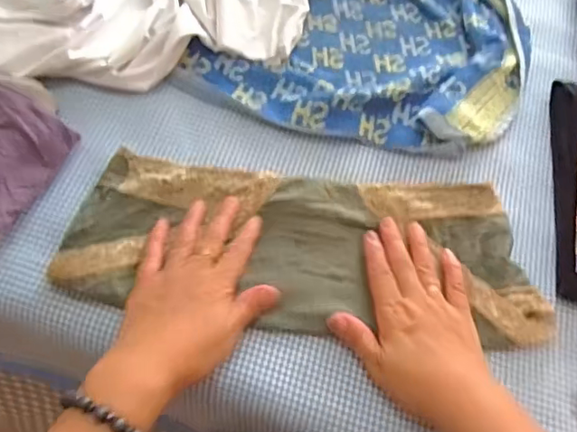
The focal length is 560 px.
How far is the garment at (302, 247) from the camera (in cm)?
47.2
